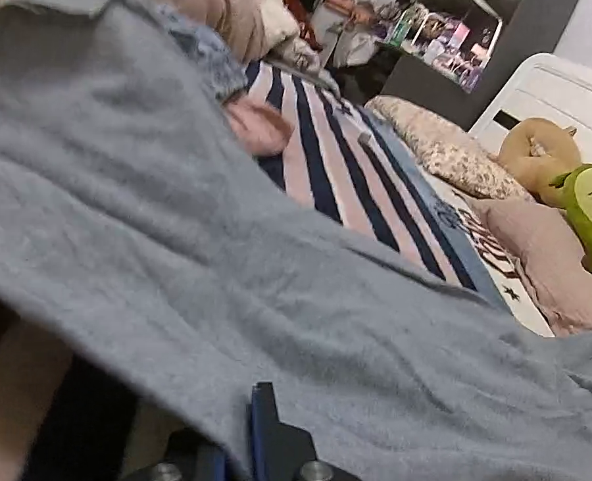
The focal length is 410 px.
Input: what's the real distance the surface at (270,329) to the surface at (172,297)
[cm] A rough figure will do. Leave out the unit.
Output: 5
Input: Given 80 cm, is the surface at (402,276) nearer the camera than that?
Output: yes
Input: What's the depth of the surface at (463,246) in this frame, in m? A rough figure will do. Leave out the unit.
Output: 0.58
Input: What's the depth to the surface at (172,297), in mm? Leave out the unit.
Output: 172
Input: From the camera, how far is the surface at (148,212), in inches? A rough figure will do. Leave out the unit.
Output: 8
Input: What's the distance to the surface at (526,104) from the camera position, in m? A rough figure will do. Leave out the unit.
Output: 1.25
